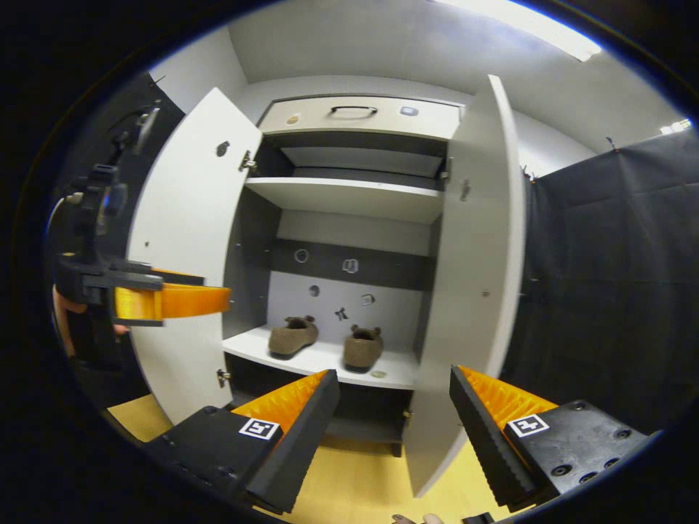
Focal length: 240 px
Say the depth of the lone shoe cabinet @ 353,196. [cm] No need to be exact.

Roughly 56 cm.

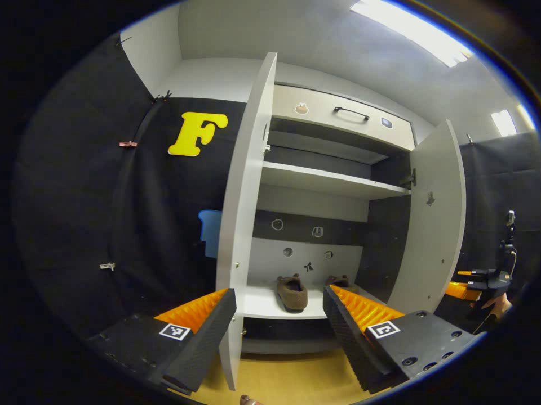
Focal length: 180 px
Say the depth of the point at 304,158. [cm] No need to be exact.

Roughly 72 cm.

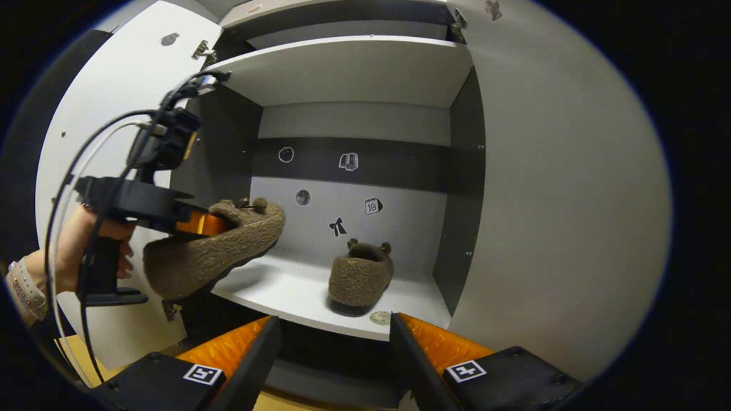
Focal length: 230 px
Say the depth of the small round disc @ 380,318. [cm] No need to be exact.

Roughly 27 cm.

